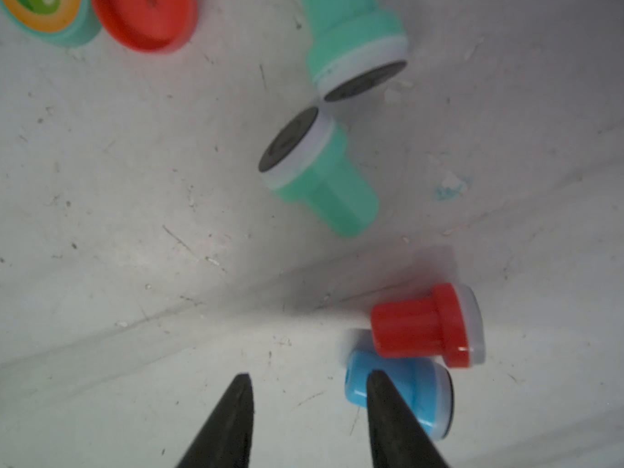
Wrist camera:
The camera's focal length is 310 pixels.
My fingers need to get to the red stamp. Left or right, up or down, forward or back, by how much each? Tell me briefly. Looks like 1.6 in right, 0.4 in up and 0.6 in forward.
